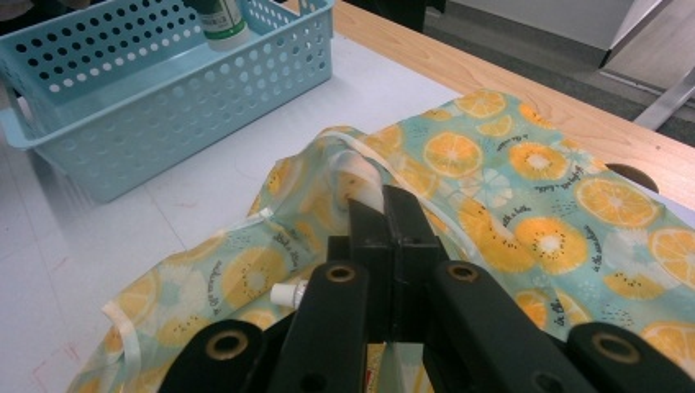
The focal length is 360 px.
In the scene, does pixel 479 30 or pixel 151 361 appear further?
pixel 479 30

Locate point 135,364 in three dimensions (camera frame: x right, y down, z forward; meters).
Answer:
(-0.116, 0.092, 0.194)

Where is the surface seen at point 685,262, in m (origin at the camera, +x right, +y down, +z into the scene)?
(0.219, 0.043, 0.229)

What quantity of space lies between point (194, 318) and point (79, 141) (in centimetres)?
16.9

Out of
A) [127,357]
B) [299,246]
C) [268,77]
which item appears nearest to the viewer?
[127,357]

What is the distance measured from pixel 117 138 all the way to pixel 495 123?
326 mm

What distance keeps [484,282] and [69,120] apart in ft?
1.577

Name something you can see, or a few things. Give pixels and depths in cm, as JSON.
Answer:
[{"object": "held bottle", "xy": [222, 22], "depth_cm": 29.9}, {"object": "orange-print bag", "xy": [531, 164], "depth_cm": 29.4}, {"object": "basket", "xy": [166, 90], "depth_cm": 28.7}]

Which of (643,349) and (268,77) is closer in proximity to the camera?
(643,349)

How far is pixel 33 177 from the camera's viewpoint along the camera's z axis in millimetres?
346

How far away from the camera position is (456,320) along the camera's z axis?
62 mm

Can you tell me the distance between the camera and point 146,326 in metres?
0.201

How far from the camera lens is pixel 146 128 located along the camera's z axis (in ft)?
0.971

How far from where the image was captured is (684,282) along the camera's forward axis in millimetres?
222

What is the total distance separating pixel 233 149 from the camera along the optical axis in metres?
0.347

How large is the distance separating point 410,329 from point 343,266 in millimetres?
24

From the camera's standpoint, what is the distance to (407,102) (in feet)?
1.224

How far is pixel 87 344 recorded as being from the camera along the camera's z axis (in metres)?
0.239
